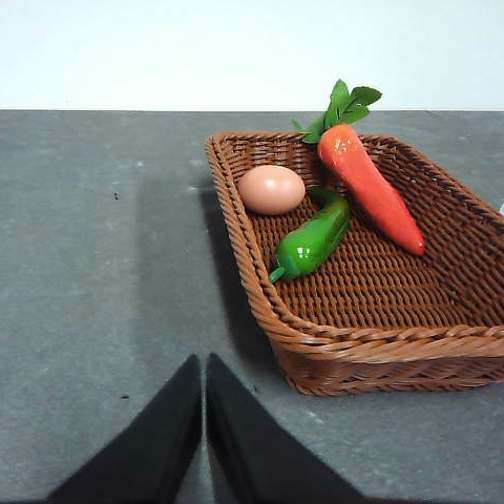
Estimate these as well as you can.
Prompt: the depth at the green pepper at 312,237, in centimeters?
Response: I'd say 33.7 cm.

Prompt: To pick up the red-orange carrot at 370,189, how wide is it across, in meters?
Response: I'd estimate 0.030 m.

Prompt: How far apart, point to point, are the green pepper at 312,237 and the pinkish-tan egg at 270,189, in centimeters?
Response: Around 8.3 cm.

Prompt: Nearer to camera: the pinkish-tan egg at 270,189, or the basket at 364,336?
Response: It's the basket.

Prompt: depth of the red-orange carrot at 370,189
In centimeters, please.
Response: Depth: 40.0 cm.

